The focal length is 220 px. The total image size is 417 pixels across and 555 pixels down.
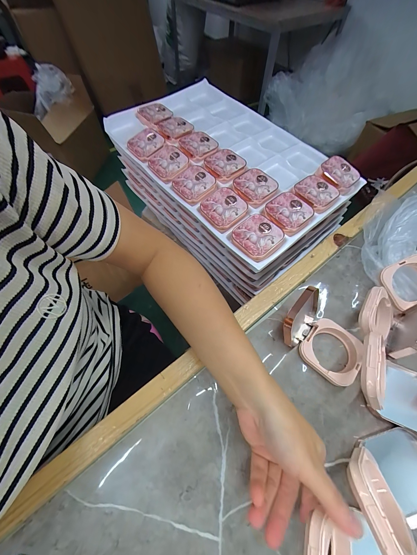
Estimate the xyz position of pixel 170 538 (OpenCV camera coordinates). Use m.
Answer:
(-0.040, 0.272, 0.232)

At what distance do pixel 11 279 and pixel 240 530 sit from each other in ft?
1.101

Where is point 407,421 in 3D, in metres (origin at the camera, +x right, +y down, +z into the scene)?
(0.258, 0.187, 0.289)

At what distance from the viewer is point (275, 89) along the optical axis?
1572mm

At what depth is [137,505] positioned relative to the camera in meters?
0.244

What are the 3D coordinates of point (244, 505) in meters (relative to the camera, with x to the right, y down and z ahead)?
(0.040, 0.252, 0.246)

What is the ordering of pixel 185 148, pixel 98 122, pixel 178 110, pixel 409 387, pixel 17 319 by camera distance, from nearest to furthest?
pixel 17 319
pixel 409 387
pixel 185 148
pixel 178 110
pixel 98 122

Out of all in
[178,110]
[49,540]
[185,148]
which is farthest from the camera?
[178,110]

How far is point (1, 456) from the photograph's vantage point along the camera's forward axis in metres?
0.185

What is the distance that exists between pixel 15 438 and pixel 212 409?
20.2cm

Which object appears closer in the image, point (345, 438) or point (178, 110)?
point (345, 438)

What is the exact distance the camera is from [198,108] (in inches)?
24.00

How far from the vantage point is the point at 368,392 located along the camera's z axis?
0.815 ft

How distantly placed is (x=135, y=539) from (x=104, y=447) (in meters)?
0.092

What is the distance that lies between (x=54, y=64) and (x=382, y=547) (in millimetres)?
2142

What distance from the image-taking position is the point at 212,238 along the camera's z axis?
1.558 ft

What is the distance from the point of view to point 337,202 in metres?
0.449

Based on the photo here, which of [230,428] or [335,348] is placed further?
[335,348]

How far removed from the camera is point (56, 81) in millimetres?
1305

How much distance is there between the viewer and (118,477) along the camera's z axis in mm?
255

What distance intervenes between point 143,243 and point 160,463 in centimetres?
26.6

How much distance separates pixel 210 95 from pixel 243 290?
0.610m

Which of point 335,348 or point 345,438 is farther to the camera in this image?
point 335,348
